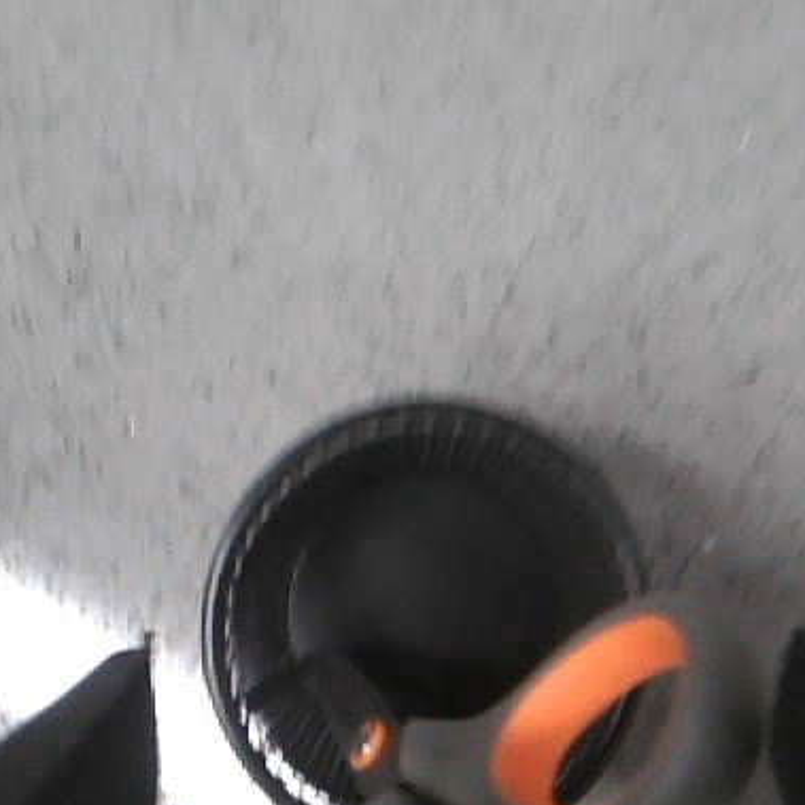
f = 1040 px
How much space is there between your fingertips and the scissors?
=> 2.6 cm
